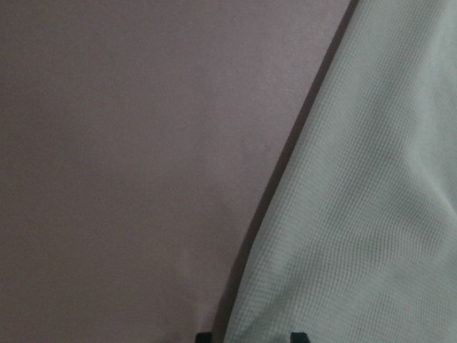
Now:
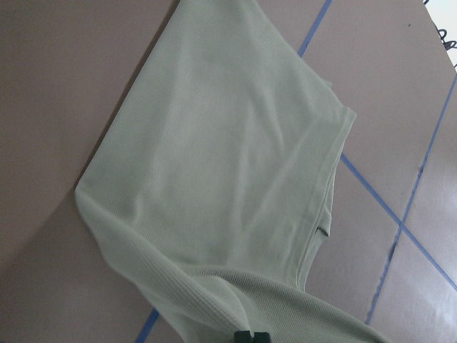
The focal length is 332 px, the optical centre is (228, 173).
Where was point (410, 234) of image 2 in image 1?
out of view
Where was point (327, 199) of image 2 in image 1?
out of view
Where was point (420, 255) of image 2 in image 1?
out of view
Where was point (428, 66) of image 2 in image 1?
out of view
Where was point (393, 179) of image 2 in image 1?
out of view
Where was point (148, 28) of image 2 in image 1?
out of view
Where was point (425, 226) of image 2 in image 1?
out of view
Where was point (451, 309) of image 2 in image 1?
out of view
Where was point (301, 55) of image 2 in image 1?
out of view
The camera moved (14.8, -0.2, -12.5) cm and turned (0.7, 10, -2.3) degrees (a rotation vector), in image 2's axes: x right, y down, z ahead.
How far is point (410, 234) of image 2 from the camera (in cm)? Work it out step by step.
Same point in image 1: out of view, so can't triangulate
Depth by eye ≈ 66.0 cm
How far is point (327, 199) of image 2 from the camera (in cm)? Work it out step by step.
Same point in image 1: out of view, so can't triangulate
Depth by eye ≈ 51.6 cm
